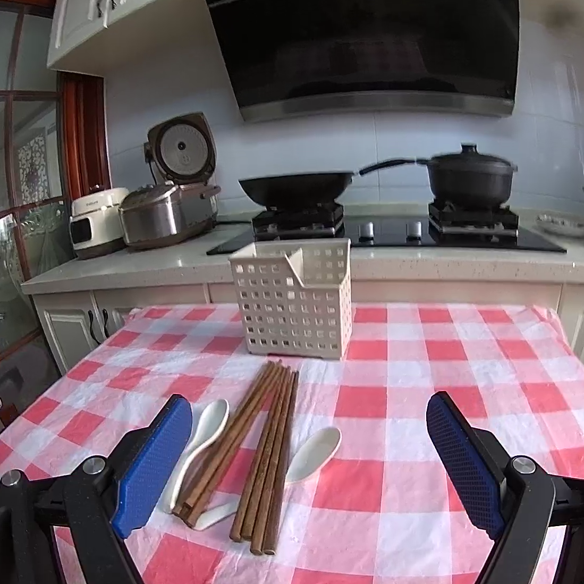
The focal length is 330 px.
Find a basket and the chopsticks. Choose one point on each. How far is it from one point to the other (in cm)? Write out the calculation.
Basket: at (295, 304), depth ≈ 42.3 cm
Chopsticks: at (265, 445), depth ≈ 29.9 cm
Offset across the image ≈ 14.1 cm
Depth offset = 42.3 - 29.9 = 12.4 cm
Distance = √(offset across the image² + depth offset²) = √(14.1² + 12.4²) = 18.8 cm
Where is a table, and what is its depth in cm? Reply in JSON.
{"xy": [405, 510], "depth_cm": 22.2}
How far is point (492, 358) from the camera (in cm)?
40.2
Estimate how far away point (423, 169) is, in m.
1.015
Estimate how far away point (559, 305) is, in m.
0.535
